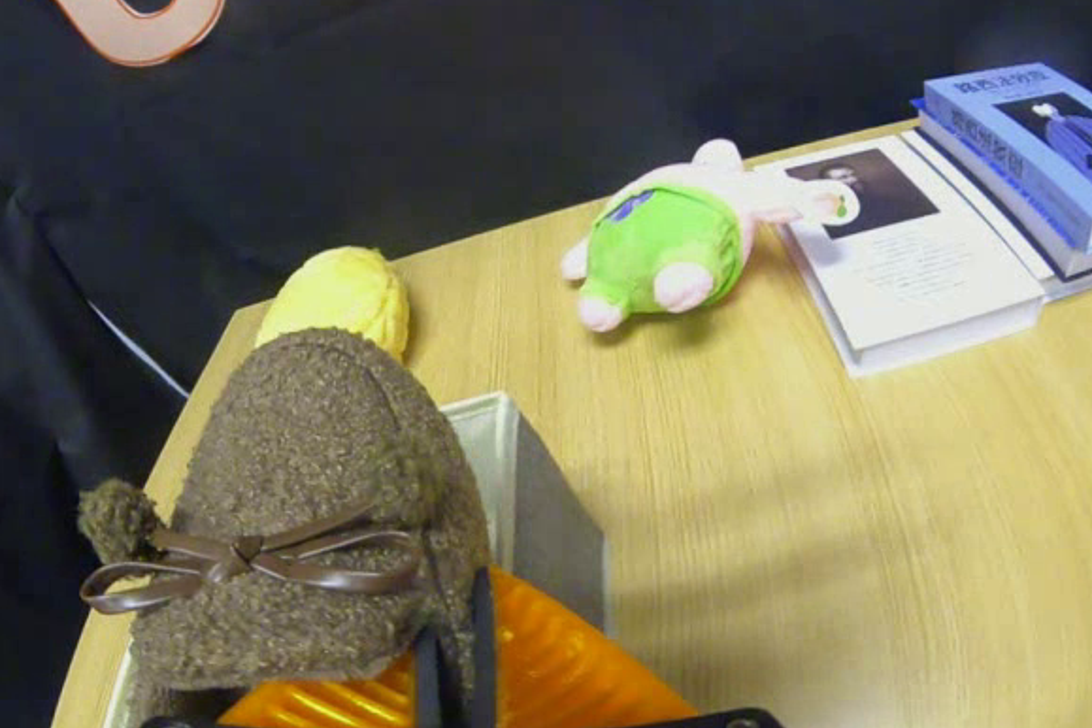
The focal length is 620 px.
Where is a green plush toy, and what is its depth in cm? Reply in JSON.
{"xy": [687, 242], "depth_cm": 40.1}
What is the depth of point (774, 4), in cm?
54.1
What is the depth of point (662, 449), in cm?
40.3
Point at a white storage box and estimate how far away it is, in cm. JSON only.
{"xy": [536, 493], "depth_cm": 25.7}
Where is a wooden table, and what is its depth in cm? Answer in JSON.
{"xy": [932, 555], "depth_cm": 25.0}
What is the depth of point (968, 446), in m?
0.28
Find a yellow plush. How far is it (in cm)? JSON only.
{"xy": [346, 295], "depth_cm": 55.6}
